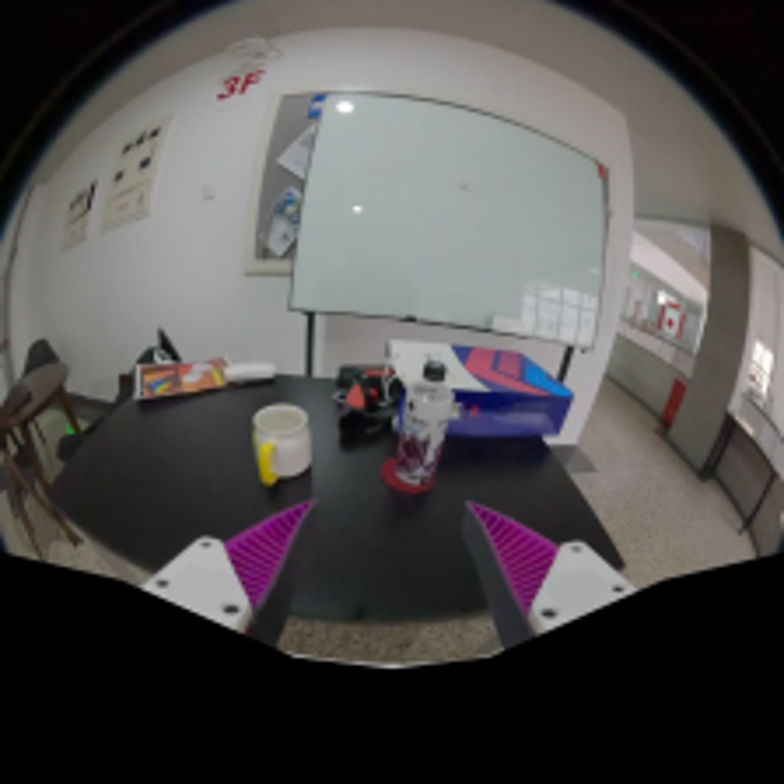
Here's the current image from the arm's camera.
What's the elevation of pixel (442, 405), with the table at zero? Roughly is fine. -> 15 cm
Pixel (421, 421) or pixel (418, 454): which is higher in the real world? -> pixel (421, 421)
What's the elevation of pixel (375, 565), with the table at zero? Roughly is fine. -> 0 cm
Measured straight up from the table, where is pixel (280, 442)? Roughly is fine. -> 7 cm
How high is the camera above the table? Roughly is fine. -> 33 cm
